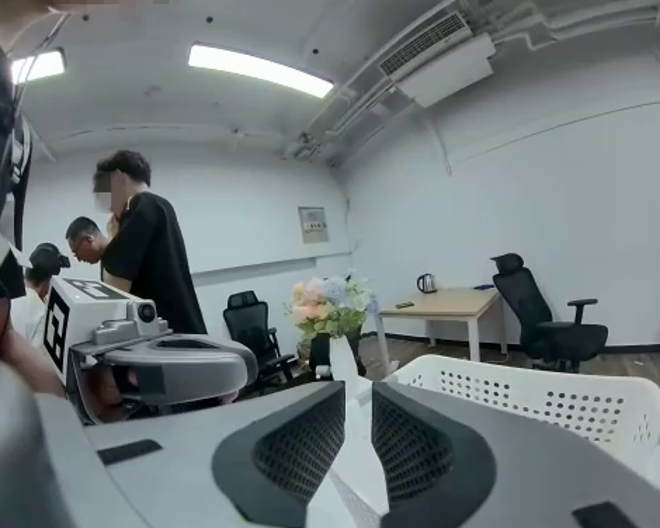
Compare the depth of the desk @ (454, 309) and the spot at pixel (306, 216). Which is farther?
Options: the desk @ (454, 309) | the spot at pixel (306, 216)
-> the spot at pixel (306, 216)
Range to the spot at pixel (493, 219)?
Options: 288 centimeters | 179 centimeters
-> 179 centimeters
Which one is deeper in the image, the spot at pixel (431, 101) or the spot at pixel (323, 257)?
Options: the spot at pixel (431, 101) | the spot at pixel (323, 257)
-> the spot at pixel (323, 257)
